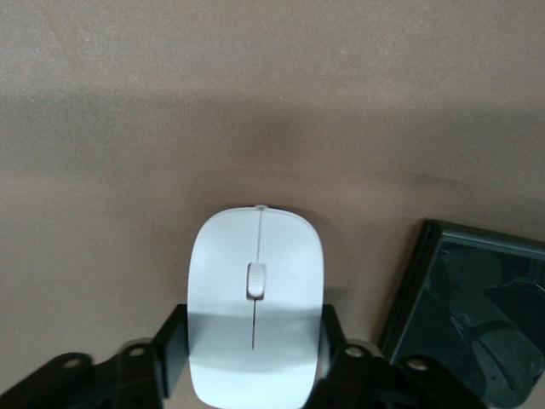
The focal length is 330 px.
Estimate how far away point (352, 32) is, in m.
0.120
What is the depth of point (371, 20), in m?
0.119
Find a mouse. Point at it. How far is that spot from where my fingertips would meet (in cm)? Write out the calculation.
Where the fingertips would meet: pixel (254, 333), depth ≈ 16.4 cm
Mouse: pixel (256, 279), depth ≈ 13.4 cm
Forward = object depth - fingertip depth = 13.4 - 16.4 = -3.0 cm
Right of the fingertips ≈ 0.3 cm
Down from the fingertips ≈ -3.4 cm
Straight-line distance = sqrt(forward^2 + right^2 + down^2) = sqrt((-3.0)^2 + 0.3^2 + (-3.4)^2) = 4.5 cm
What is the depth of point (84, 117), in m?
0.132
